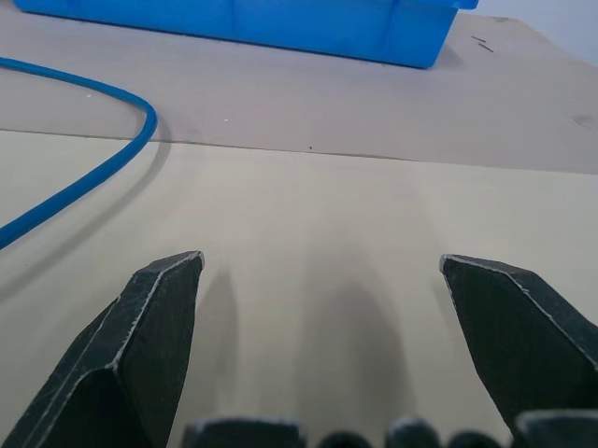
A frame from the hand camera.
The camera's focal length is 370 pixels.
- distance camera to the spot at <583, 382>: 5.8cm
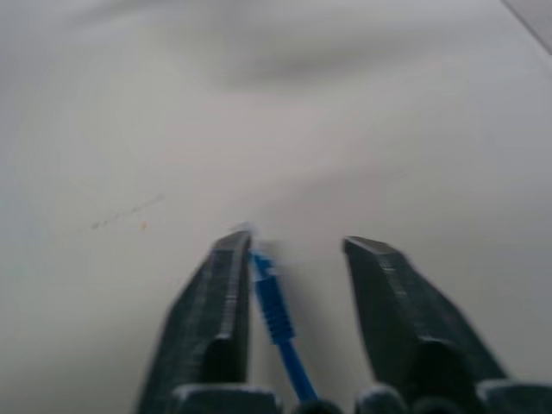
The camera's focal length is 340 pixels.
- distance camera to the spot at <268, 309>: 10.1cm
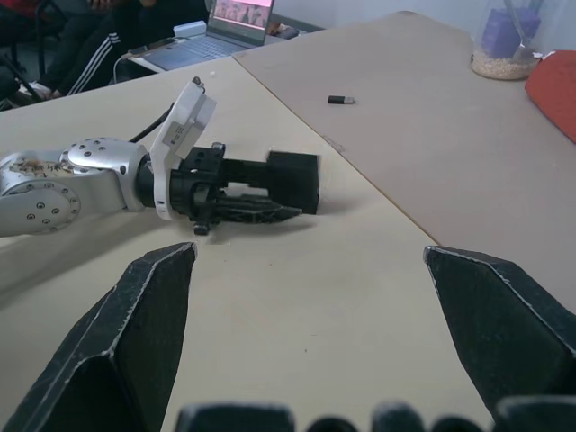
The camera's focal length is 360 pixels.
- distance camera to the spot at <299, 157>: 30.9cm
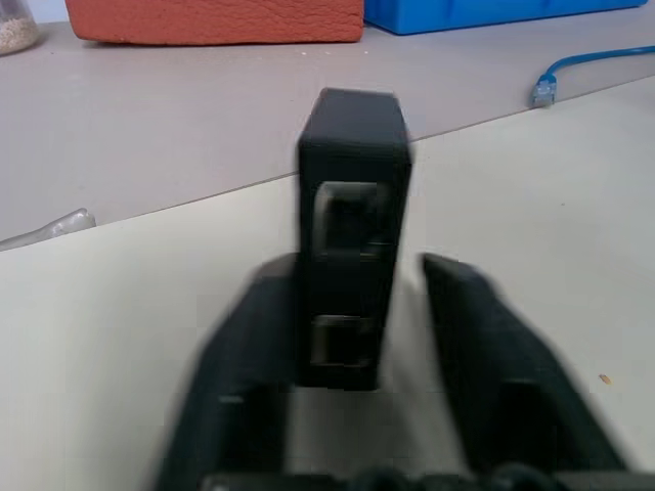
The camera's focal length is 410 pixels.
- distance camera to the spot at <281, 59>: 30.7cm
